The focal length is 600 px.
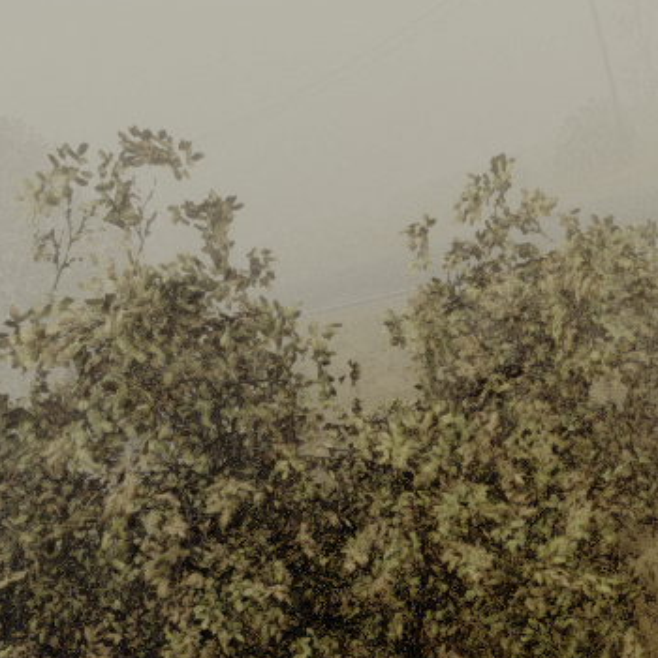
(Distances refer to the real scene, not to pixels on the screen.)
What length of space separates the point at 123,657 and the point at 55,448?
9.43 ft

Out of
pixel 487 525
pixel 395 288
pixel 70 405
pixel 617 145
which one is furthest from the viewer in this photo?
pixel 617 145

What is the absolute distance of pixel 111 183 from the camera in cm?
783

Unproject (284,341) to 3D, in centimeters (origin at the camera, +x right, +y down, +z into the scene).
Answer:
(-171, 59, 2749)

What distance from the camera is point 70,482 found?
7470 mm

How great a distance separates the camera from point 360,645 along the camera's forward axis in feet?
20.9

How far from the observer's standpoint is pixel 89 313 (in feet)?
25.0

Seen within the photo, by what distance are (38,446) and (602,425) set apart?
21.8ft

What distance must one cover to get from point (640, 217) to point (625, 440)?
17133mm

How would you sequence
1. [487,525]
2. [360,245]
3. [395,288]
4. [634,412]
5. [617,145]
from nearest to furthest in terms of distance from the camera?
[487,525] < [634,412] < [395,288] < [617,145] < [360,245]

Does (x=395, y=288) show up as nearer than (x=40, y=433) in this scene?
No

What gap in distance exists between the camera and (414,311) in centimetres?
695

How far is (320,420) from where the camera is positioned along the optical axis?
797 cm

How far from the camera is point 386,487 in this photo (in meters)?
6.53

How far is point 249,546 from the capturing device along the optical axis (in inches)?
259

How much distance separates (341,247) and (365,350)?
2534 cm

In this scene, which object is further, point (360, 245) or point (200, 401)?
point (360, 245)

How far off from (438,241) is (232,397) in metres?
26.7

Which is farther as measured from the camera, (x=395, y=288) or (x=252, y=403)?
(x=395, y=288)

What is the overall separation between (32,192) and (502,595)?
22.2ft

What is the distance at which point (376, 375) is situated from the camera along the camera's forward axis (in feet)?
61.6

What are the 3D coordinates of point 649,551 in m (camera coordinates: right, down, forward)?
(4.31, 3.00, 7.35)
